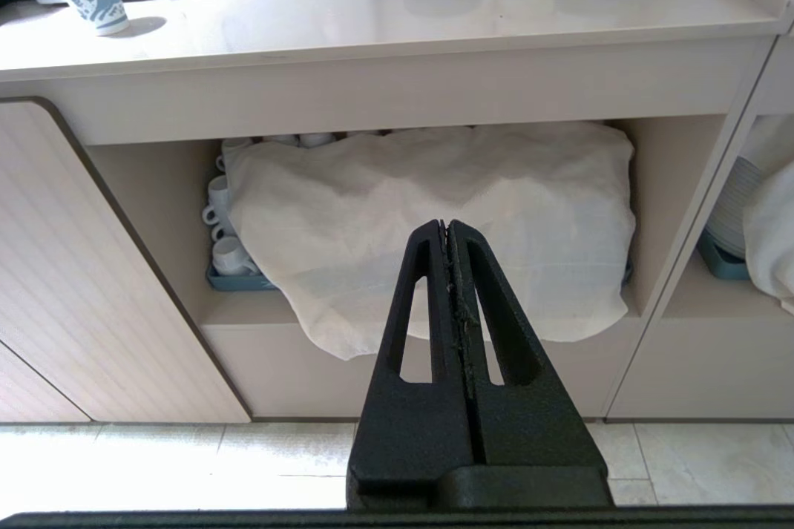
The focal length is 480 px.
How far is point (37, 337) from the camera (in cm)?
93.0
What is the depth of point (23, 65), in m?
0.555
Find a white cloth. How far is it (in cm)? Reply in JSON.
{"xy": [332, 201], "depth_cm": 85.0}
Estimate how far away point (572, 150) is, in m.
0.831
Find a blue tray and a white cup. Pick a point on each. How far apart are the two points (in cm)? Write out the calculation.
Blue tray: pixel (728, 266), depth ≈ 86.5 cm
White cup: pixel (234, 263), depth ≈ 92.1 cm
Difference across the image ≈ 91.0 cm
Depth difference = 92.1 − 86.5 = 5.6 cm
Straight-line distance = √(difference across the image² + depth difference²) = √(91.0² + 5.6²) = 91.2 cm
